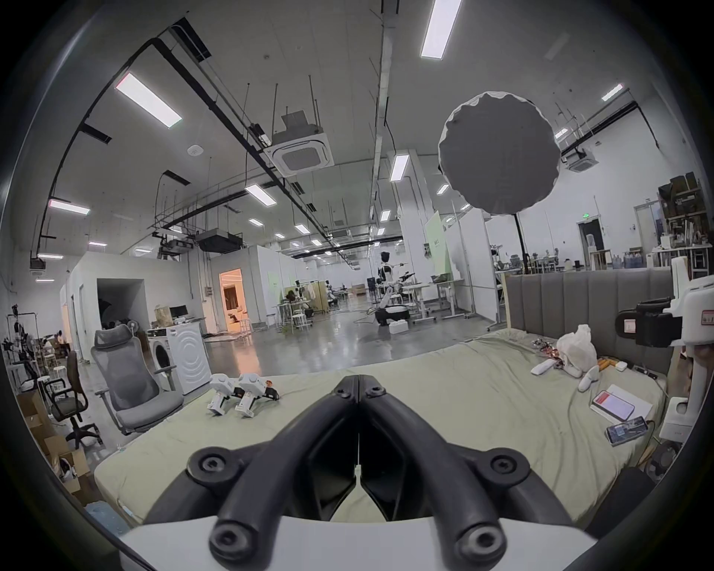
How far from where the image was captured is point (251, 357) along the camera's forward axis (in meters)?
3.588

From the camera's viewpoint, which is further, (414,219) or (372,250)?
(372,250)

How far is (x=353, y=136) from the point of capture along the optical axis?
16.832 feet

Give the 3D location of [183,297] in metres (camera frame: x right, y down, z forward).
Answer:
(-6.566, 0.450, 6.164)

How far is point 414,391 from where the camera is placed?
2.609 ft

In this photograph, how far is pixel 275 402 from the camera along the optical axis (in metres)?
0.865

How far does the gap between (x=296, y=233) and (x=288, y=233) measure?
0.353 m

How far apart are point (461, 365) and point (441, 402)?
317mm

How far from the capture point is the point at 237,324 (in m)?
7.226

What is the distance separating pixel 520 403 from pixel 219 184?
8.322 metres

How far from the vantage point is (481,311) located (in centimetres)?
318.8

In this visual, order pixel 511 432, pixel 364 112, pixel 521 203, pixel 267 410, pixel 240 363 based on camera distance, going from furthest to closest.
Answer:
1. pixel 364 112
2. pixel 240 363
3. pixel 521 203
4. pixel 267 410
5. pixel 511 432

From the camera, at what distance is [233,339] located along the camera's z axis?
5.516 meters

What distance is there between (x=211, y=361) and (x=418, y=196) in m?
7.254

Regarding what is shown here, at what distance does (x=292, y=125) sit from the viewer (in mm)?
4190

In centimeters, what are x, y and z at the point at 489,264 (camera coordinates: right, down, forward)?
(186.7, -31.0, 260.6)

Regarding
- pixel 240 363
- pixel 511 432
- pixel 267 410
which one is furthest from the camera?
pixel 240 363

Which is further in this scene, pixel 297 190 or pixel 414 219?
pixel 297 190

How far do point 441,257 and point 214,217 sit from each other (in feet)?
26.413

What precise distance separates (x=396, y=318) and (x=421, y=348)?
1.561m

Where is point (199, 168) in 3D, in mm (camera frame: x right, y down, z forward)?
(-4810, -3588, 4557)

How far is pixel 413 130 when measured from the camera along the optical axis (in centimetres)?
502.4

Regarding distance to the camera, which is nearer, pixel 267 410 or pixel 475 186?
pixel 267 410
